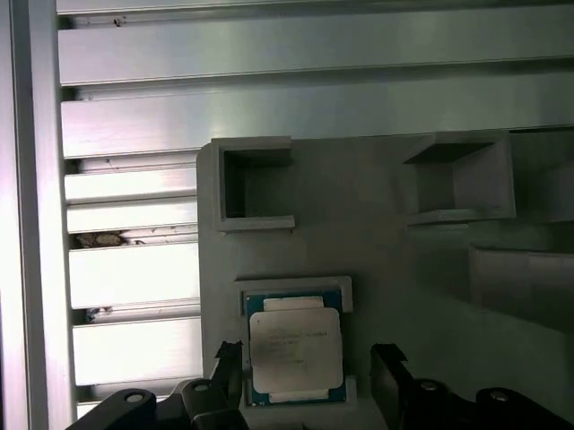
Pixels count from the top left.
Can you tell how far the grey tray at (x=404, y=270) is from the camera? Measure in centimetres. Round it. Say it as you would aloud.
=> eighteen centimetres
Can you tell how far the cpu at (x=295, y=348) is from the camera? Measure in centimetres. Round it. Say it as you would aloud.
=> seventeen centimetres
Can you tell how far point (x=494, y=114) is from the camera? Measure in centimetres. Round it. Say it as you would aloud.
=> twenty centimetres
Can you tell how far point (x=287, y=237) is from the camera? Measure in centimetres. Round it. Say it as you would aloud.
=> eighteen centimetres
